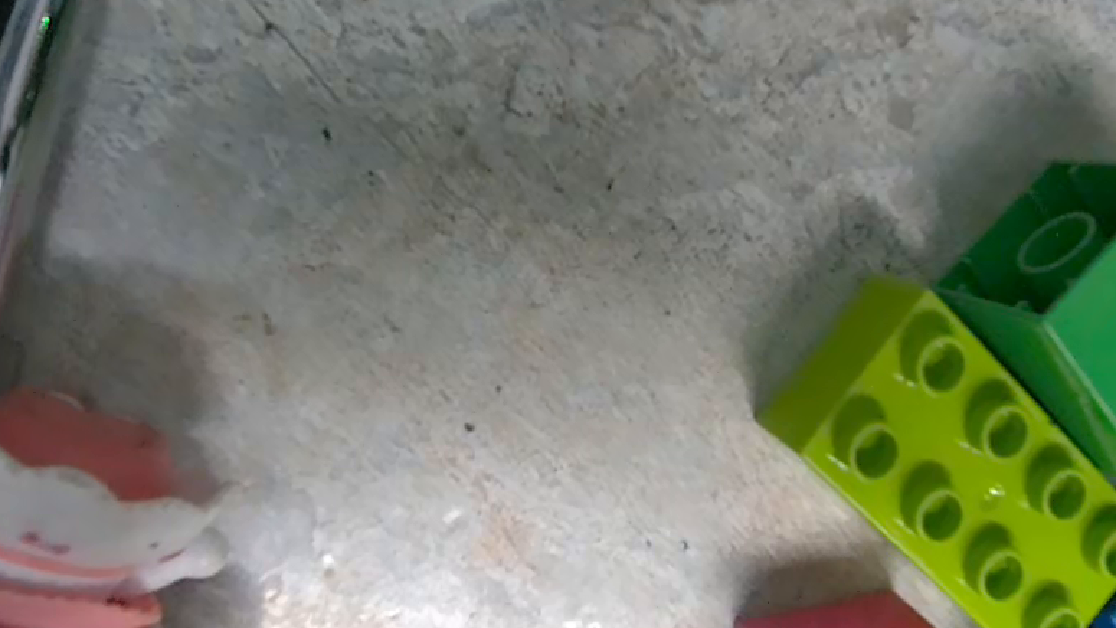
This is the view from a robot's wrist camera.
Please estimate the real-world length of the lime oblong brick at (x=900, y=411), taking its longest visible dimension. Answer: 2.6 inches
